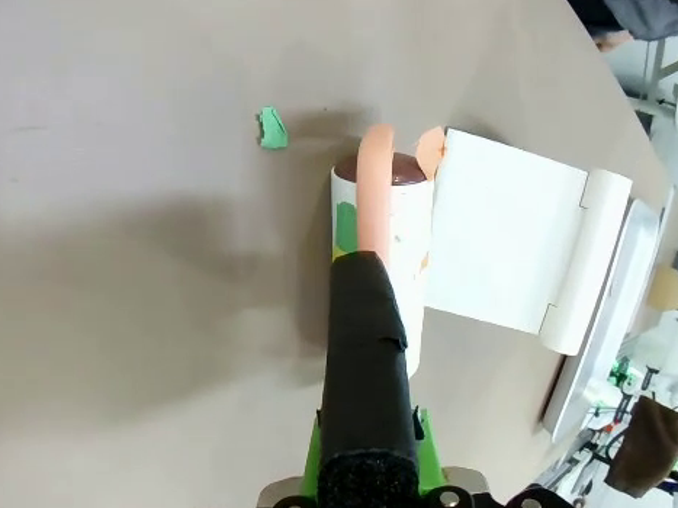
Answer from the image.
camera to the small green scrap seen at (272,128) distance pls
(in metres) Roughly 0.199 m from the viewpoint.
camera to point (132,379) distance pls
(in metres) Roughly 0.184 m from the viewpoint.
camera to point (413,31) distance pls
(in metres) Roughly 0.241 m from the viewpoint.
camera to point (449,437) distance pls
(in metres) Roughly 0.429 m from the viewpoint.
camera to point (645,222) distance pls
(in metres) Roughly 0.785 m from the viewpoint.
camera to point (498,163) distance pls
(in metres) Roughly 0.285 m from the viewpoint.
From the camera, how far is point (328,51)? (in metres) I'd say 0.208 m.
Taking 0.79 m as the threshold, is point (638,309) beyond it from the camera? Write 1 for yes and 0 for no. 1
